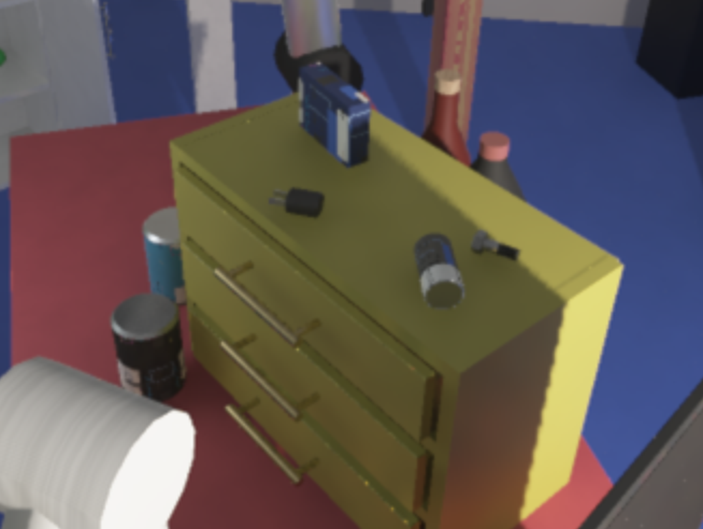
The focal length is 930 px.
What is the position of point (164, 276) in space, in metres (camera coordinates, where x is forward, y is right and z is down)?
(1.166, -0.233, 0.014)

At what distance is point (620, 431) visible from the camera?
6.788 ft

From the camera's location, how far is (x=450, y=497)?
0.817 m

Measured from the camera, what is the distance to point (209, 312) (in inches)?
40.17

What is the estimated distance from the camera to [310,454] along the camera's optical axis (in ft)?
3.153

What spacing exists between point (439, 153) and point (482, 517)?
356mm

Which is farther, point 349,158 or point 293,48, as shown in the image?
point 293,48

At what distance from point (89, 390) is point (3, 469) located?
0.045 metres

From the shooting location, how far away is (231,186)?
892 mm

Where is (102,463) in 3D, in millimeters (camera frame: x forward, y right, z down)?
(373, -98, 78)

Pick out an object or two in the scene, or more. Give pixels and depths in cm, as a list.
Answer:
- plug (299, 201): 84.6 cm
- battery (439, 272): 75.1 cm
- box (334, 115): 90.4 cm
- can (149, 347): 101.5 cm

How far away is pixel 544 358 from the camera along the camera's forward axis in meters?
0.802

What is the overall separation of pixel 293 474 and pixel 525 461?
226 mm

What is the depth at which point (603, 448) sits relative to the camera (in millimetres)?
2032

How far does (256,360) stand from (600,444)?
1.279 metres

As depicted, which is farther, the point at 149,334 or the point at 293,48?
the point at 293,48

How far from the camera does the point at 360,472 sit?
0.897 m
